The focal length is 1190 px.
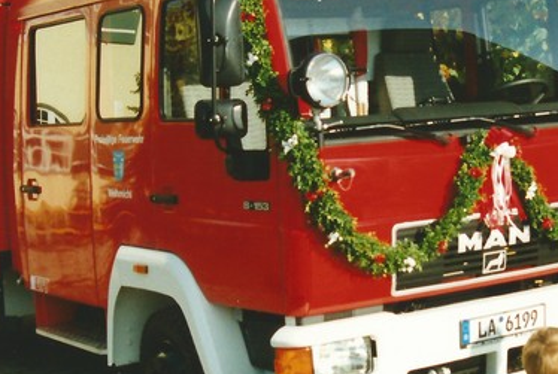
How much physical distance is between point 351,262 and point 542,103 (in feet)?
5.06

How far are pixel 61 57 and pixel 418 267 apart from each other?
112 inches

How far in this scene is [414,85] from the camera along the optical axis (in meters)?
5.93

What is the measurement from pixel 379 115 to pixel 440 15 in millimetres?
749

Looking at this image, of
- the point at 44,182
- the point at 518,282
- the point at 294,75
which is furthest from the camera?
the point at 44,182

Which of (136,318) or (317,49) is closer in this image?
(317,49)

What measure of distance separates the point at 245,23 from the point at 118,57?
1410mm

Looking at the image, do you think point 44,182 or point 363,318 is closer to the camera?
point 363,318

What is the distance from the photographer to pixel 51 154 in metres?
7.50

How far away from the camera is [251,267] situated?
5.66 m

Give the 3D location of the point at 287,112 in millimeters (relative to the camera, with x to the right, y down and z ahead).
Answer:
(39, -337, 5429)

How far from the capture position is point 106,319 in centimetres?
702

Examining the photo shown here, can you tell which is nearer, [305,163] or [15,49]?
[305,163]

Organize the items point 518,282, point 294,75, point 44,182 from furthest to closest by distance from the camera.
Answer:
point 44,182 → point 518,282 → point 294,75

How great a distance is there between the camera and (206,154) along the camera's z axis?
5950mm

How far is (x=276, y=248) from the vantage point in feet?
18.1

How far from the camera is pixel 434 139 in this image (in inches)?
226

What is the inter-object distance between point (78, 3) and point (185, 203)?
1681mm

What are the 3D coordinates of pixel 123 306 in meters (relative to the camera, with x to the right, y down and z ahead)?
(-0.87, 0.67, 6.77)

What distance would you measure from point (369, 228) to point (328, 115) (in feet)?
1.88

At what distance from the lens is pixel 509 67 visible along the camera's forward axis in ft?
20.7

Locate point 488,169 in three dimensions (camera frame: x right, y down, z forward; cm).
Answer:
(104, -9, 586)

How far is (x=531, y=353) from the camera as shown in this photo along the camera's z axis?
3632 mm
